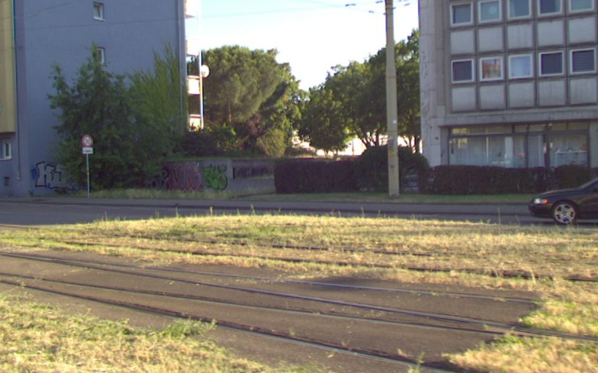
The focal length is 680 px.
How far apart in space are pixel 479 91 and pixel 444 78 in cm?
195

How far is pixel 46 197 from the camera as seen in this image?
37667 millimetres

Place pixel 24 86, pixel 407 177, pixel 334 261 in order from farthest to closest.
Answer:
pixel 24 86
pixel 407 177
pixel 334 261

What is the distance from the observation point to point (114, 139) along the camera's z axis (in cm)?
3608

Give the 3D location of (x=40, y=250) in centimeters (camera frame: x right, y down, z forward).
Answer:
(-477, 114, 1239)

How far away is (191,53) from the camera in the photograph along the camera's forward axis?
48895mm

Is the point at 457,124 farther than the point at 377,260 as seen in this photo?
Yes

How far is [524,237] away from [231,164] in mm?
27069

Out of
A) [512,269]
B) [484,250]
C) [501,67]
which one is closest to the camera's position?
[512,269]

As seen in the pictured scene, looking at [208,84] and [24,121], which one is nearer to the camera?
[24,121]

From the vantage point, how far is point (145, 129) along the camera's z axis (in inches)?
1524

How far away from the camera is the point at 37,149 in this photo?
129 ft

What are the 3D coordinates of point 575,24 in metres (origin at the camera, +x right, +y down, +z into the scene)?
(13.59, -7.78, 33.38)

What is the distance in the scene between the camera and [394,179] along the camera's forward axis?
26444 millimetres

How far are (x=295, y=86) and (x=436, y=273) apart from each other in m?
59.9

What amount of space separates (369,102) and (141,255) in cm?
4518

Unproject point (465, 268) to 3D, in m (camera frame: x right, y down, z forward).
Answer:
(2.22, 1.06, 9.12)

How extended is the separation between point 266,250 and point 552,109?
26.0m

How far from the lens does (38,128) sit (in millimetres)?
39328

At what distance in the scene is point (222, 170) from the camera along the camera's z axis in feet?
124

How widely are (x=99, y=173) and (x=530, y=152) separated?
77.9 feet

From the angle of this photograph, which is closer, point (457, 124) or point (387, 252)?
point (387, 252)

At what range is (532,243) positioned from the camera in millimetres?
11299
